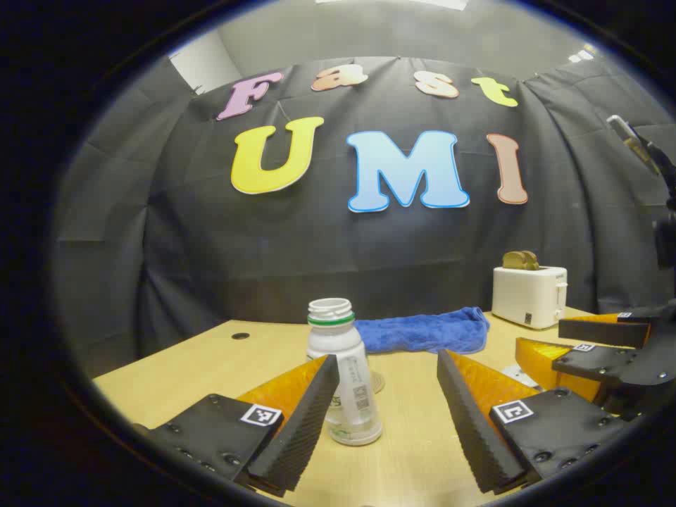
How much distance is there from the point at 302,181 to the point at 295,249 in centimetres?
24.5

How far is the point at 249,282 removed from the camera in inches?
27.54

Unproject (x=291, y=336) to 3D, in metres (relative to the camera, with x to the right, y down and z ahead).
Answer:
(-0.136, 0.258, 0.578)

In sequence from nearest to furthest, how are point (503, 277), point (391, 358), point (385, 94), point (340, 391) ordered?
point (340, 391) → point (391, 358) → point (503, 277) → point (385, 94)

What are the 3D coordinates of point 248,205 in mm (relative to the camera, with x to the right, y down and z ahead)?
(-306, -182, 706)

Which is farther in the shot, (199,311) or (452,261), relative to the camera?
(199,311)

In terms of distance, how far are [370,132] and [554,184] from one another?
776mm

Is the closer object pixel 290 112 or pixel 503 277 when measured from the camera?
pixel 503 277

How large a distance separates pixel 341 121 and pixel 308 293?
2.190 feet

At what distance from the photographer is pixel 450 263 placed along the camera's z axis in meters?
0.611

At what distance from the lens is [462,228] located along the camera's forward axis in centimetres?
60.8

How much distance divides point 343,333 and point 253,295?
59.9cm

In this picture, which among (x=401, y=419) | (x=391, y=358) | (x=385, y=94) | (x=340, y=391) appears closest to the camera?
(x=340, y=391)

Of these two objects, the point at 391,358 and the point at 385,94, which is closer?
the point at 391,358

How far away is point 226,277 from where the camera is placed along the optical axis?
712 millimetres

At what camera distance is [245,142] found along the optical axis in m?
0.723

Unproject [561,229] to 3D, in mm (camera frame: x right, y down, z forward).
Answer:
(850, -120, 543)

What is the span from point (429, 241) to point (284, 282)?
0.460 meters

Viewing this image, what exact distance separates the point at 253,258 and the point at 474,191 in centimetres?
75.6

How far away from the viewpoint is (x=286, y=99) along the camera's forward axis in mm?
715

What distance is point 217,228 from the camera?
720 mm

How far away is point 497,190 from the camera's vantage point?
23.31 inches

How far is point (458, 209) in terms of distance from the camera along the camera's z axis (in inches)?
24.01
